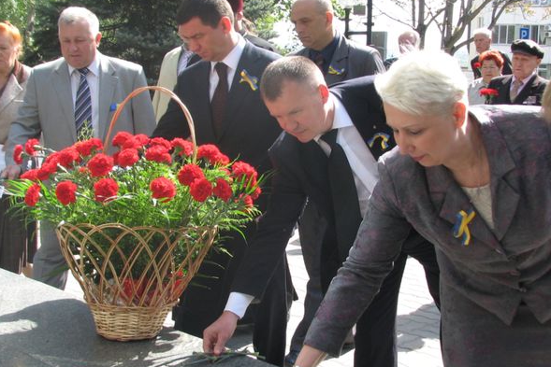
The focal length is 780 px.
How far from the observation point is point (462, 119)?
178cm

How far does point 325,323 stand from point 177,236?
53cm

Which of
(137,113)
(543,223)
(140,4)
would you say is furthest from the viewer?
(140,4)

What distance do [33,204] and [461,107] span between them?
44.8 inches

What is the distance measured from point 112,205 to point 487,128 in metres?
1.00

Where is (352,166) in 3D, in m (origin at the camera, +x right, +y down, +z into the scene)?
(0.25, -0.06, 2.60)

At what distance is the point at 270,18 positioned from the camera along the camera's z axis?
50.5 feet

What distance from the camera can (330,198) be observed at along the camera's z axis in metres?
2.63

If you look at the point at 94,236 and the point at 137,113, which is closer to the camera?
the point at 94,236

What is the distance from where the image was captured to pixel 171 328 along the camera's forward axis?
2471mm

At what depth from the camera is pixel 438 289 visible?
2.51 metres

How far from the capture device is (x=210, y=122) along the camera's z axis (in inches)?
140

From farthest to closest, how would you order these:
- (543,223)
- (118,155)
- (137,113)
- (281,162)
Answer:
(137,113), (281,162), (118,155), (543,223)

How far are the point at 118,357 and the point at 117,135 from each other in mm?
635

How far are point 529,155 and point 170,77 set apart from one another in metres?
3.39

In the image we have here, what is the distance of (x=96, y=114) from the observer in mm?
4081

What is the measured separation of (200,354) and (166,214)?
15.8 inches

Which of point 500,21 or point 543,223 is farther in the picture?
point 500,21

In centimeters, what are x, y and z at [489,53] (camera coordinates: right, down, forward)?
(188, -114, 683)

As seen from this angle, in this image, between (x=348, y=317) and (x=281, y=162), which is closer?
(x=348, y=317)

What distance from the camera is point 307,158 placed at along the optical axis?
256cm

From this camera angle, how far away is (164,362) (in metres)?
2.12

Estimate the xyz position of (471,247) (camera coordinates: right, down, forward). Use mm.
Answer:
(471, 155, 1868)
